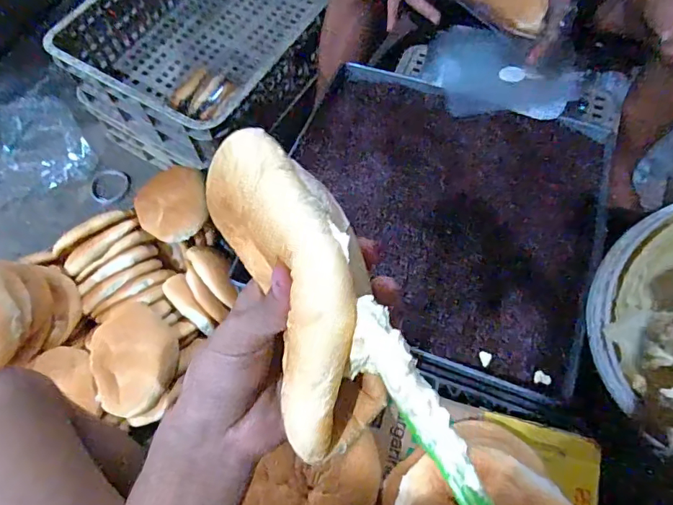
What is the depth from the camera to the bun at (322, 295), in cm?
19.2
